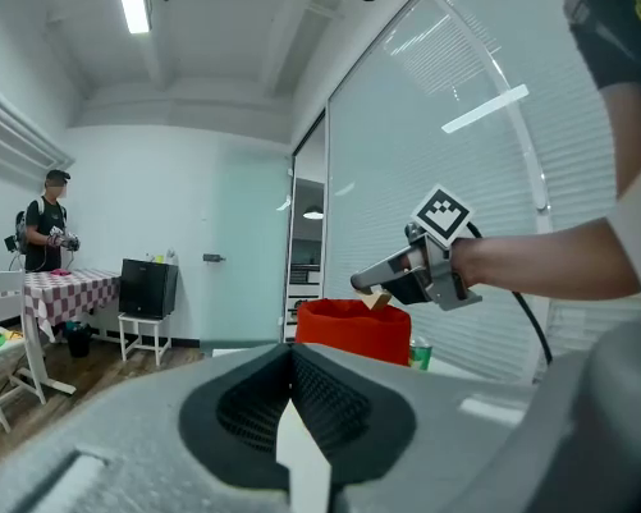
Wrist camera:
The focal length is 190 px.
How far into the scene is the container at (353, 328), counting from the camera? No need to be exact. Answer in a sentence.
In camera coordinates, the container at (353, 328) has a depth of 234 mm.
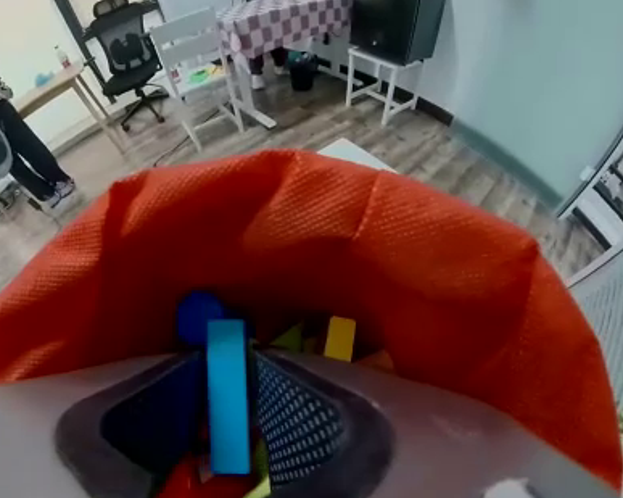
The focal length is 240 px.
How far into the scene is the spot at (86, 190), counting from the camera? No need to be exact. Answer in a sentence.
In camera coordinates, the spot at (86, 190) has a depth of 1285 mm.
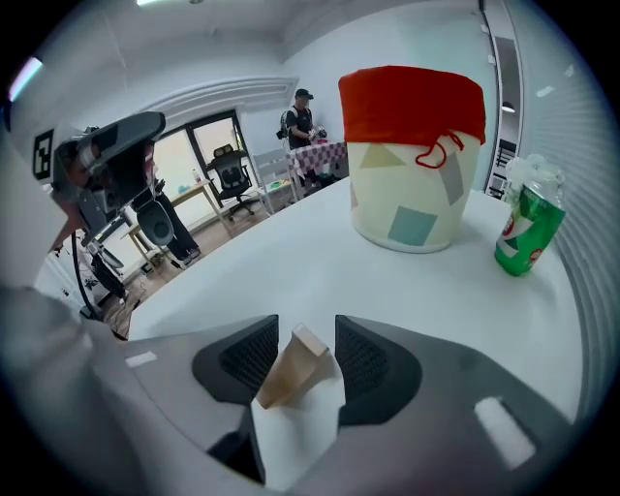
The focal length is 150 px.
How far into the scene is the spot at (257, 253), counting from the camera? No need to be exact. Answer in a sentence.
In camera coordinates, the spot at (257, 253) has a depth of 238 mm.
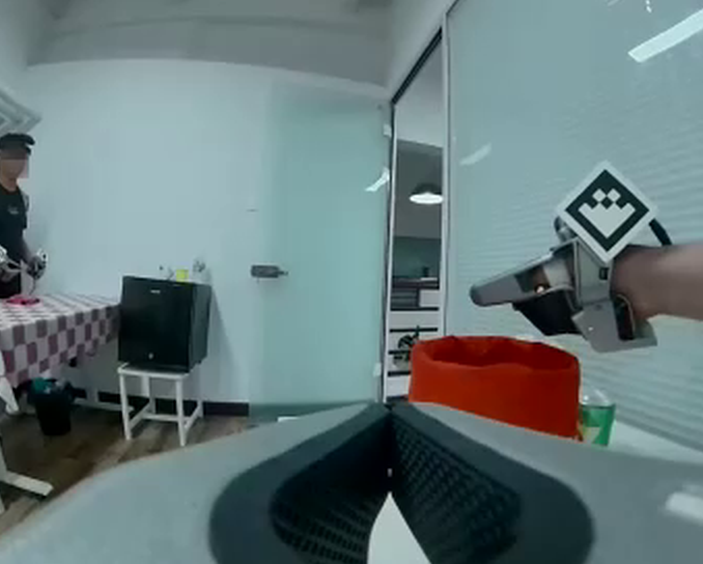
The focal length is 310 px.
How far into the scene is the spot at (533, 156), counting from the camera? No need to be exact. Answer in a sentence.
In camera coordinates, the spot at (533, 156) has a depth of 764 mm.
